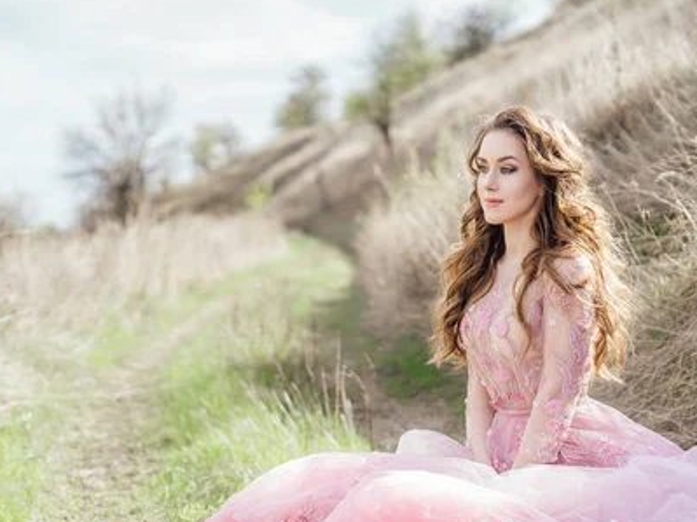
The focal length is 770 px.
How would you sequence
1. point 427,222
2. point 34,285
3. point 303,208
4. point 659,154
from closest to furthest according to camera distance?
point 659,154 < point 427,222 < point 34,285 < point 303,208

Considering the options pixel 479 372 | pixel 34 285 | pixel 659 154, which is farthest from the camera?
pixel 34 285

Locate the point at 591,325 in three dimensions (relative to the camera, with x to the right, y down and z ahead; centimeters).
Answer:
(85, 23, 268)

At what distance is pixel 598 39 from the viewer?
9191 mm

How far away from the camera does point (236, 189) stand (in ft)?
134

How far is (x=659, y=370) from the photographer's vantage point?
411 centimetres

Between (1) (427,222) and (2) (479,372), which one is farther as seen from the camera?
(1) (427,222)

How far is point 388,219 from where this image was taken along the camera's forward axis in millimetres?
9508

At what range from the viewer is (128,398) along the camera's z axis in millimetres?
6914

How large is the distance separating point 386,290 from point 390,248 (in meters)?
0.45

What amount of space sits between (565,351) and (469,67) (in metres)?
33.1

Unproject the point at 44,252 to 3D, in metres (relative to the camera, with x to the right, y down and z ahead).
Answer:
(-3.96, -0.11, 10.16)

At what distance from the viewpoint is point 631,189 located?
228 inches

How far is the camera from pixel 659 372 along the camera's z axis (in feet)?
13.5

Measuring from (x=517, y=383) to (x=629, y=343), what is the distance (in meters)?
1.92

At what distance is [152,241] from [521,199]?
10078 millimetres

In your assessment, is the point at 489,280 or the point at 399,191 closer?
the point at 489,280

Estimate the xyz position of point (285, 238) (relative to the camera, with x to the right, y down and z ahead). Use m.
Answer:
(-2.00, -0.72, 24.66)

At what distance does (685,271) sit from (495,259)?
1.79 metres

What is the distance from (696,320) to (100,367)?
19.1ft

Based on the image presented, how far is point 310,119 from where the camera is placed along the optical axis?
169 feet

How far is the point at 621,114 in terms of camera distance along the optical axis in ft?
22.7

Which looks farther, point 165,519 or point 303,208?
point 303,208
